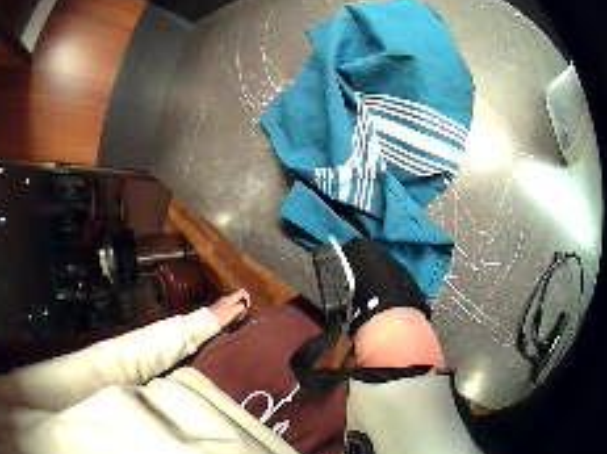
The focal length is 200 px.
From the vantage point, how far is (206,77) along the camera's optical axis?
41.8cm

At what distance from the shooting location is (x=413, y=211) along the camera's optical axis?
0.211 metres

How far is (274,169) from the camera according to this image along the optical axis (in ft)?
1.114

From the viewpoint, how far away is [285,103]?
28.2 cm

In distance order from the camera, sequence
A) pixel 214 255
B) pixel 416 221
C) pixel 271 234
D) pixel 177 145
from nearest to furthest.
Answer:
1. pixel 416 221
2. pixel 271 234
3. pixel 177 145
4. pixel 214 255

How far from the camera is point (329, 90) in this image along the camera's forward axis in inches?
8.27

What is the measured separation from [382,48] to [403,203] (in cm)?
16.6

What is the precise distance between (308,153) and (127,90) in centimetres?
70.1

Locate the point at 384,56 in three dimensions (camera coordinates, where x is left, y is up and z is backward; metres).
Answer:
(-0.095, 0.170, -0.164)

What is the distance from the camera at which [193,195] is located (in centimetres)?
46.3

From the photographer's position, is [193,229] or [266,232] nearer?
[266,232]

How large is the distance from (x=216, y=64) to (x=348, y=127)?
44.6 centimetres

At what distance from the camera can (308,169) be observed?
9.89 inches

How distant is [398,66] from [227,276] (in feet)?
5.497

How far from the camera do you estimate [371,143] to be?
0.224 m

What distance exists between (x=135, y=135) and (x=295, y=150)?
0.667 m

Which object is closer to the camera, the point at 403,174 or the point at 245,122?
the point at 403,174

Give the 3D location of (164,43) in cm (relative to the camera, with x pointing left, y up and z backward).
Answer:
(45.2, 65.5, -42.1)

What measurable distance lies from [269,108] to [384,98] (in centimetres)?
20.9

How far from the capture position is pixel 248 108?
1.175 feet

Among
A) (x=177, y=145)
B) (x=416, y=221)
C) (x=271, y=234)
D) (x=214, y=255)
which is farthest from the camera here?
(x=214, y=255)

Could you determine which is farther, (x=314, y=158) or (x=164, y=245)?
(x=164, y=245)

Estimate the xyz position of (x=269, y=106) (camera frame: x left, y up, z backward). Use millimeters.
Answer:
(54, 219, -327)
